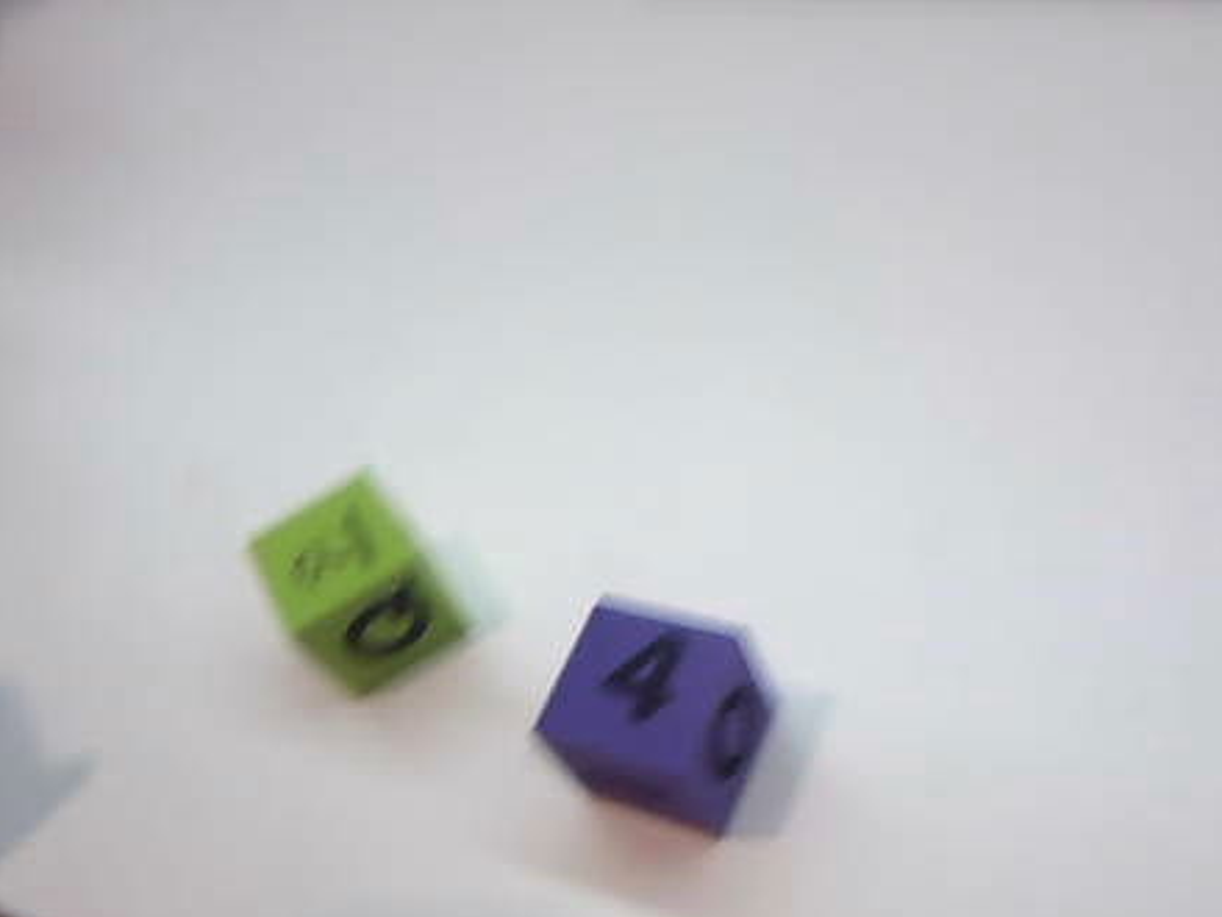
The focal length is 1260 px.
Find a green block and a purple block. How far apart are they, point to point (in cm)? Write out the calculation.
Green block: pixel (354, 584), depth ≈ 42.0 cm
Purple block: pixel (654, 712), depth ≈ 36.1 cm
Gap across the image ≈ 10.8 cm
Depth gap = 42.0 − 36.1 = 5.9 cm
Straight-line distance = √(gap across the image² + depth gap²) = √(10.8² + 5.9²) = 12.3 cm
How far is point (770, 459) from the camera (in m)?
0.47
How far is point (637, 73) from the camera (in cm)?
62.1
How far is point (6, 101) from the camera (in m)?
0.79
